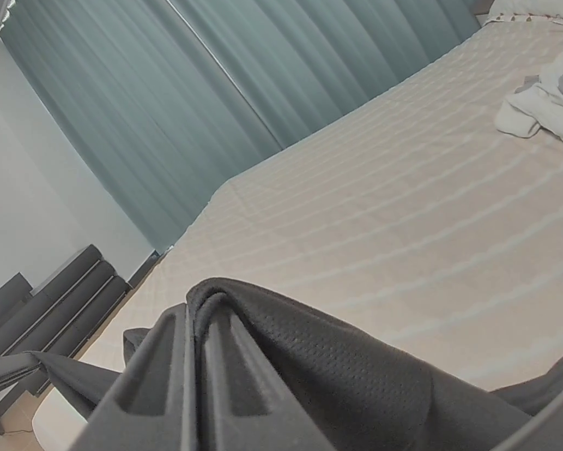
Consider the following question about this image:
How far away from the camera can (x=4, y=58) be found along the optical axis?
147.3 cm

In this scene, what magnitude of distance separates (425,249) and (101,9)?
222.9 centimetres

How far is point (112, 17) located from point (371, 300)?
2.137m

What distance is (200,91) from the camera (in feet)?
5.307

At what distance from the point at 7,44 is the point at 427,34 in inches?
138.46

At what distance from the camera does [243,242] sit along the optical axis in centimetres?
86.8

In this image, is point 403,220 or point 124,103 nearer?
point 403,220

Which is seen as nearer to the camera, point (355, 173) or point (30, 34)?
point (355, 173)

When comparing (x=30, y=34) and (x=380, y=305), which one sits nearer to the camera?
(x=380, y=305)

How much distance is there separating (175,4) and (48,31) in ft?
4.222

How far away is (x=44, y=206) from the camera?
6.363ft

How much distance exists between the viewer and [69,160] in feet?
6.543

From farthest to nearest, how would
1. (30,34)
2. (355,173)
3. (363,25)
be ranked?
1. (30,34)
2. (363,25)
3. (355,173)

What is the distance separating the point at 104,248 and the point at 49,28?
6.627 ft

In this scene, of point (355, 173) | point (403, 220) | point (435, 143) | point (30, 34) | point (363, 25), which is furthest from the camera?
point (30, 34)

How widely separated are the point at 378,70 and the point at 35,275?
290.3cm

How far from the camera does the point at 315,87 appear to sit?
152.1 centimetres

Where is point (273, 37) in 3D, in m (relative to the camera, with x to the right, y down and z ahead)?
(0.014, -1.023, 1.370)

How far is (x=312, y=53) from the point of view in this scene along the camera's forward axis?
1.403 metres

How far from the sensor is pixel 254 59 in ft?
4.780

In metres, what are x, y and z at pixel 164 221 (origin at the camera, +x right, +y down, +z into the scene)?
(-1.024, -0.013, 2.390)

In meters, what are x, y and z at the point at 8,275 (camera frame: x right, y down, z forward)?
(-2.096, 0.542, 1.594)

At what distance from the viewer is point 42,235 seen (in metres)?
1.910
